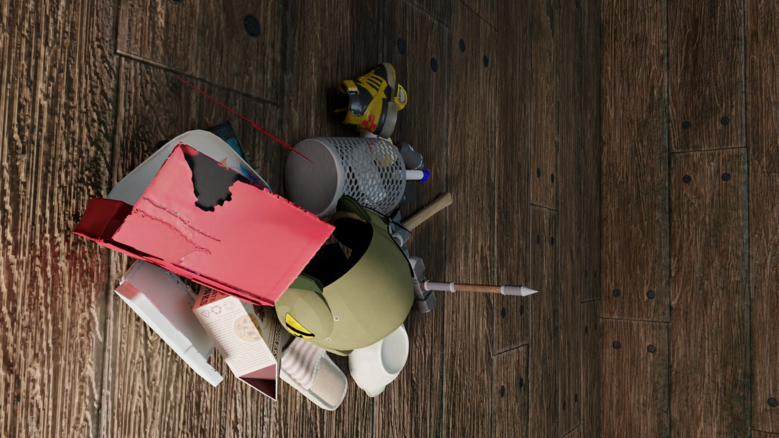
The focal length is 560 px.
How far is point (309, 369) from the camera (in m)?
1.020
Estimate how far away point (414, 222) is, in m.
1.343
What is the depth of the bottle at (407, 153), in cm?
133.2
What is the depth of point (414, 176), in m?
1.349
